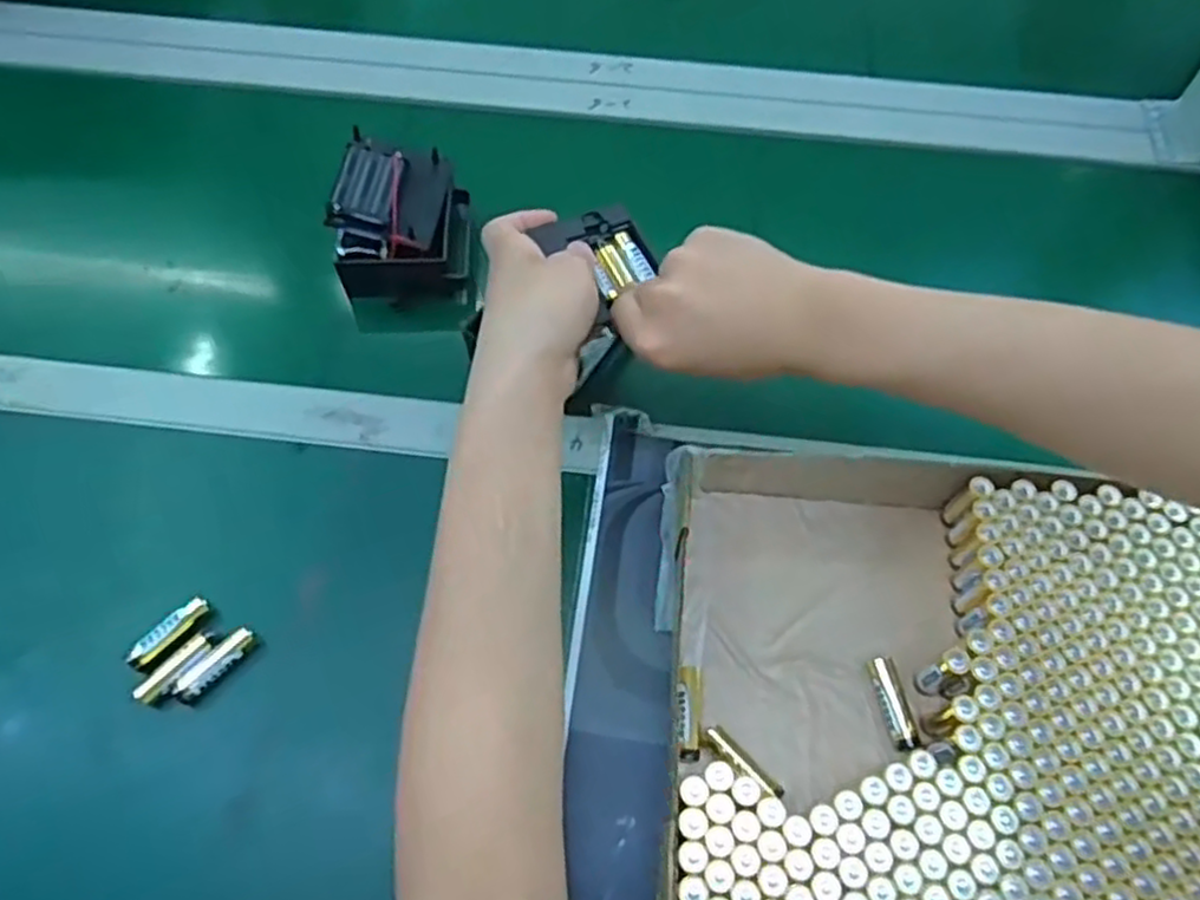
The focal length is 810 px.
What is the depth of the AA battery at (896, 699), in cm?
45.0
